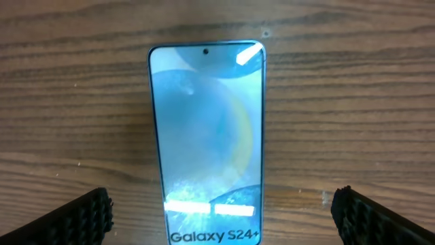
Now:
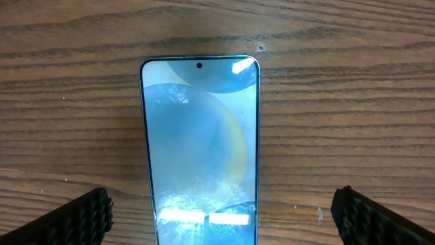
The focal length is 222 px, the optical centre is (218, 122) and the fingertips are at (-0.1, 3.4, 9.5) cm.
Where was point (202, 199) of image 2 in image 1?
[209, 183]
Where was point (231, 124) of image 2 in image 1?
[237, 110]
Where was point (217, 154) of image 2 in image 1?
[224, 141]
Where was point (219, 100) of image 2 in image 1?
[226, 86]
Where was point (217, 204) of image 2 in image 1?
[223, 188]
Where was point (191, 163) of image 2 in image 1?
[198, 148]
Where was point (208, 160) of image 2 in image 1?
[214, 147]
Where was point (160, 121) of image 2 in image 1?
[168, 107]
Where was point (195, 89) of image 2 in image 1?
[202, 75]
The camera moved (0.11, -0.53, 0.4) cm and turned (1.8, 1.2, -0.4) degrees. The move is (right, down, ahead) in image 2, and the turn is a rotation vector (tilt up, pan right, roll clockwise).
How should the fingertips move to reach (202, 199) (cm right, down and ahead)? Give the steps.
In image 1: (209, 183)
Lens distortion: small
Corrected for the turn = (209, 183) rotated by (-1.8, -1.2, 0.4) degrees = (204, 191)
Shift in y = 191 - 199 = -8 px, too small to triangulate
Estimated depth: about 15.6 cm
Right of the camera = (x - centre x) * depth / focal length = (202 - 218) * 15.6 / 222 = -1.1 cm
Down from the camera = (y - centre y) * depth / focal length = (199 - 122) * 15.6 / 222 = 5.4 cm
Offset = (right, down, depth) - fingertips = (-1.1, 5.4, 15.6) - (-0.1, 3.4, 9.5) = (-1.0, 2.0, 6.1) cm
Would the fingertips close on that exact spot? no
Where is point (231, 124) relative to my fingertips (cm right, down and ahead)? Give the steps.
In image 1: (237, 110)
Lens distortion: small
Corrected for the turn = (237, 110) rotated by (-1.8, -1.2, 0.4) degrees = (232, 117)
Shift in y = 117 - 124 = -7 px, too small to triangulate
Estimated depth: about 14.5 cm
Right of the camera = (x - centre x) * depth / focal length = (231 - 218) * 14.5 / 222 = 0.8 cm
Down from the camera = (y - centre y) * depth / focal length = (124 - 122) * 14.5 / 222 = 0.1 cm
Offset = (right, down, depth) - fingertips = (0.8, 0.1, 14.5) - (-0.1, 3.4, 9.5) = (0.9, -3.3, 5.0) cm
Would the fingertips close on that exact spot? no
